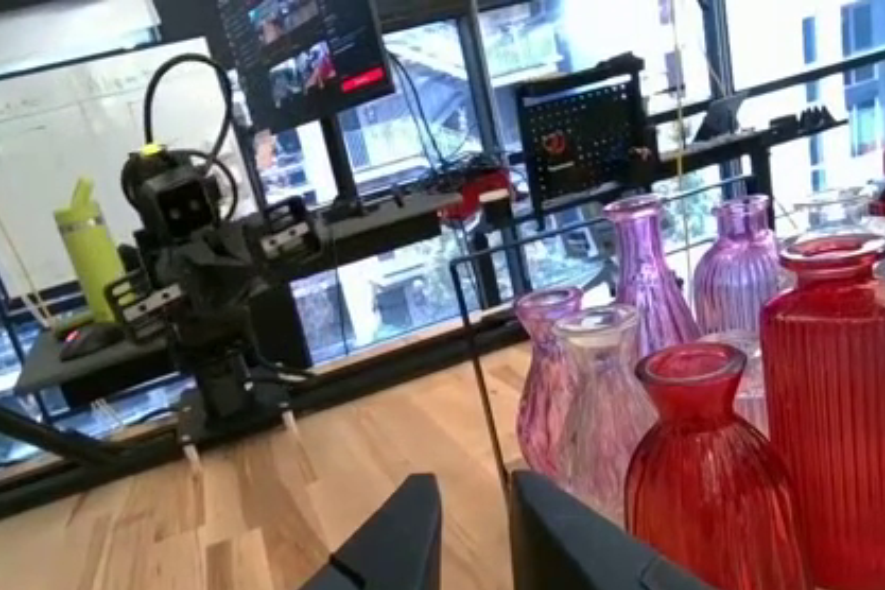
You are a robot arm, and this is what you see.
how much further forward from fingertips to the red vase at (845, 321)
Measure in inches.
5.2 inches

Sideways, where's the red vase at (845, 321) compared to the fingertips (inches)?
right by 5.5 inches

